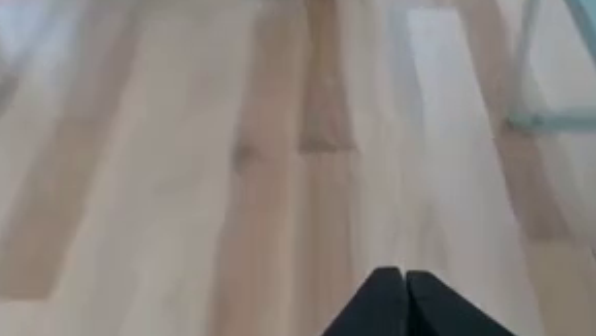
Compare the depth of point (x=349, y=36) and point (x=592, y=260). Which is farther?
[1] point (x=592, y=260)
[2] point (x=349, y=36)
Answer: 2
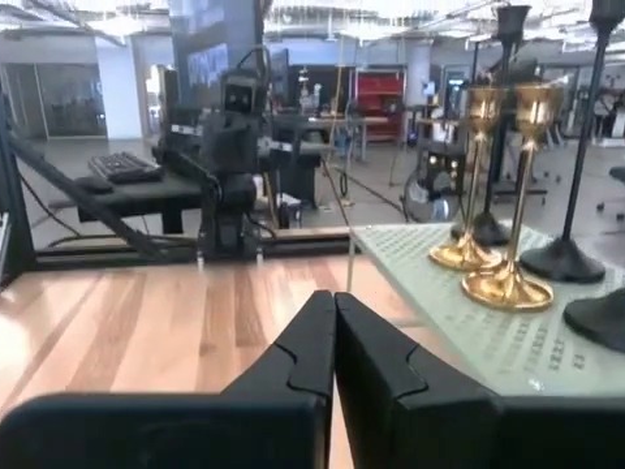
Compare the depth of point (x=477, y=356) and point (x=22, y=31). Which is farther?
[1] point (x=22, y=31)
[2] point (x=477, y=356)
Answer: 1
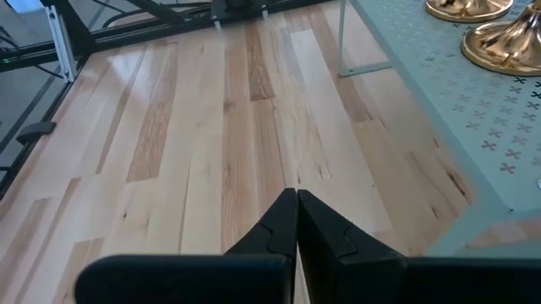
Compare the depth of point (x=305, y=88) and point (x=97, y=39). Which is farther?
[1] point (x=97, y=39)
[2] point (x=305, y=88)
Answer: 1
